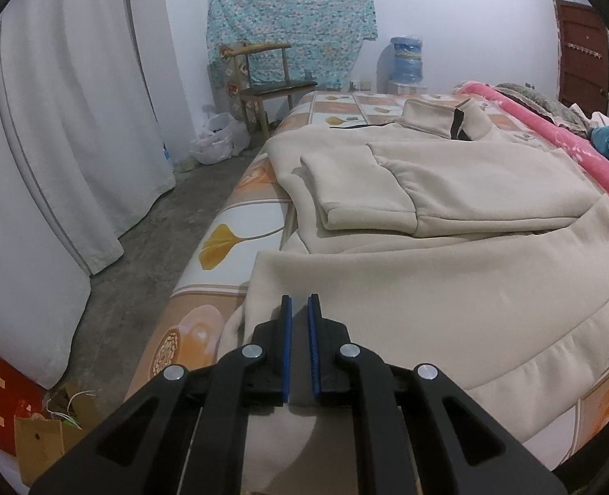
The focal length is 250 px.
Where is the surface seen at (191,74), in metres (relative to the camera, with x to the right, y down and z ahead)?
(-0.769, -1.181, 1.281)

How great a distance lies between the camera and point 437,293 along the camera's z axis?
0.397 feet

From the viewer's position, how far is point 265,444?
0.082m

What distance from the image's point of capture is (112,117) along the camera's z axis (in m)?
0.836

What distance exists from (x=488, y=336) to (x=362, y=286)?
0.257 feet

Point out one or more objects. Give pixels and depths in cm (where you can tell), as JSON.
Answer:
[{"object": "wooden chair", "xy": [272, 84]}, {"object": "plastic bag", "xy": [214, 138], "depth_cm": 144.2}, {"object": "water bottle", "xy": [407, 59]}, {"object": "bed", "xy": [230, 235], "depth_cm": 19.2}, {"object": "rolled pink floral blanket", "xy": [574, 145]}, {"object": "large cream sweatshirt", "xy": [439, 276], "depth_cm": 12.7}]

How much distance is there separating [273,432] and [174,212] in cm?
124.3

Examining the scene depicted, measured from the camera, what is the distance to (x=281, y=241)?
0.571ft

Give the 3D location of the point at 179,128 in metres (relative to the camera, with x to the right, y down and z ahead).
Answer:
(-0.852, -0.809, 1.420)

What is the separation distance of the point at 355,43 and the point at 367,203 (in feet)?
6.678

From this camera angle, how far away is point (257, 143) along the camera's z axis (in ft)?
5.228

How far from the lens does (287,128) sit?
0.366m

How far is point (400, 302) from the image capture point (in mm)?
121

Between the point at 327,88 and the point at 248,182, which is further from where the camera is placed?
the point at 327,88

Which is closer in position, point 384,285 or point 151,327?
point 384,285

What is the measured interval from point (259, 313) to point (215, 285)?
0.054 metres

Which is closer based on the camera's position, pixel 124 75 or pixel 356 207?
pixel 356 207

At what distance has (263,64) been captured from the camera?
154.9 centimetres
